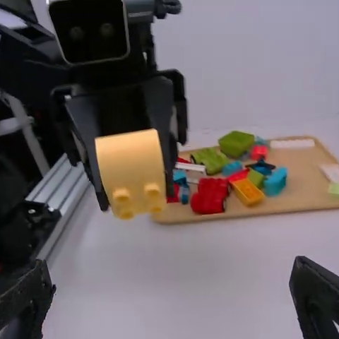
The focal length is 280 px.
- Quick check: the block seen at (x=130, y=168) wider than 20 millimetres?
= yes
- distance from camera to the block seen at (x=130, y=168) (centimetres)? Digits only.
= 13.4
